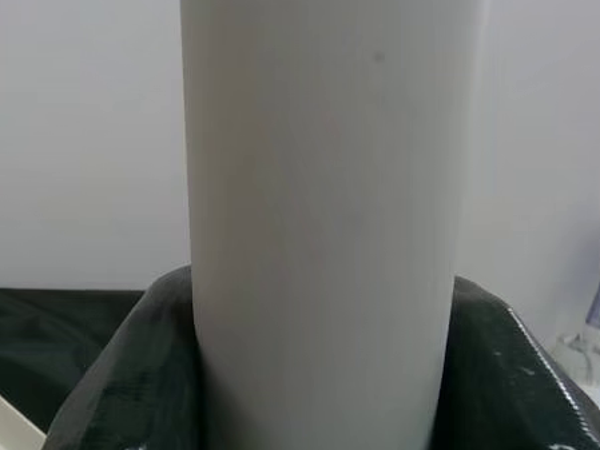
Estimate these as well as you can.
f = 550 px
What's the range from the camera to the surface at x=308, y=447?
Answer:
That's 6.4 cm.
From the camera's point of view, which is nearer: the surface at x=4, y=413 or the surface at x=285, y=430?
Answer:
The closer one is the surface at x=285, y=430.
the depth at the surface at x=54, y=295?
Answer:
About 54.1 cm.
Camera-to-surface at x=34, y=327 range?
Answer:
Roughly 52.2 cm from the viewpoint.
